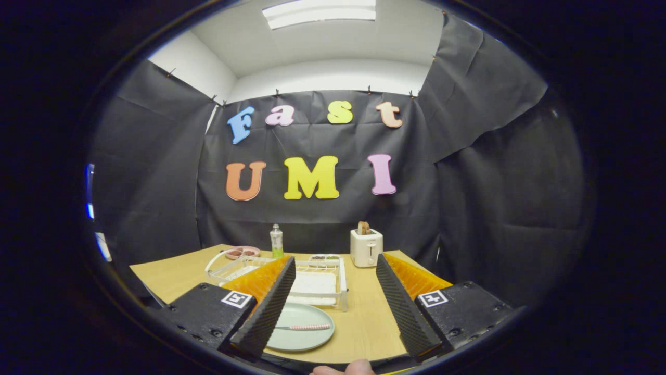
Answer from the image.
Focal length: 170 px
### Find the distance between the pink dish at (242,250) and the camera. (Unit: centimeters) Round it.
76 cm

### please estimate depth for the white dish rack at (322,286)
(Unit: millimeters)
444 mm

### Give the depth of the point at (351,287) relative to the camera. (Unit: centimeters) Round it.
45 cm

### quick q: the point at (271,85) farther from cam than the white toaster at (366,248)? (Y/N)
Y

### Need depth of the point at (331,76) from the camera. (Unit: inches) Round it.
50 in

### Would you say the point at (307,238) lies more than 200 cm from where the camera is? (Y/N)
N

